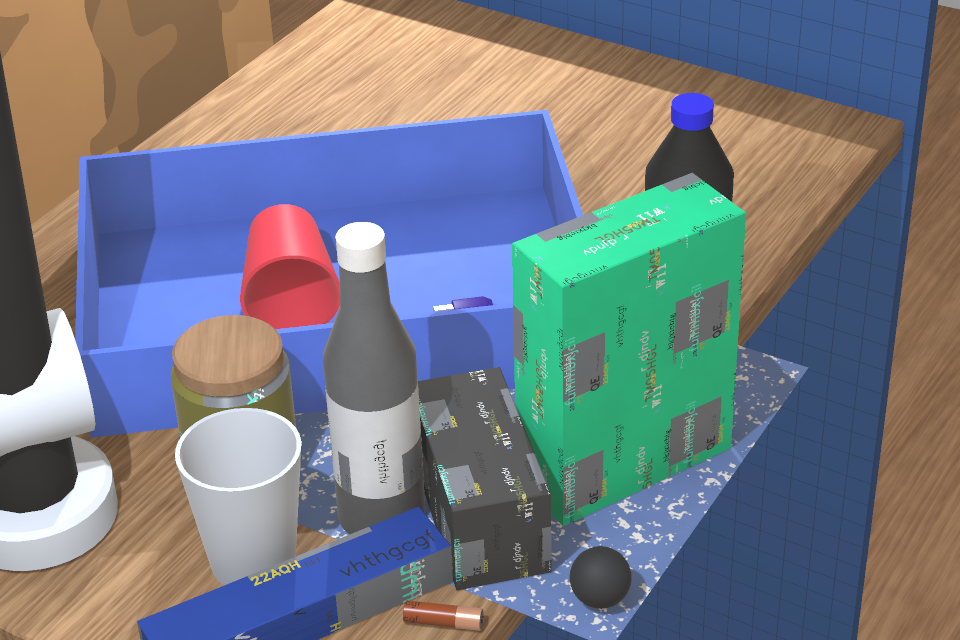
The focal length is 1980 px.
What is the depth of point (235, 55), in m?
2.074
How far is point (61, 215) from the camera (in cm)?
165.2
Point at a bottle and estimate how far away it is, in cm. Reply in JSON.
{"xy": [371, 390], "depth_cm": 125.0}
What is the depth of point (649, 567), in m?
1.305
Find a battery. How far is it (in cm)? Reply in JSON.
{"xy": [443, 615], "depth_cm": 125.9}
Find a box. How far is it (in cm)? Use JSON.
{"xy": [483, 479], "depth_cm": 127.1}
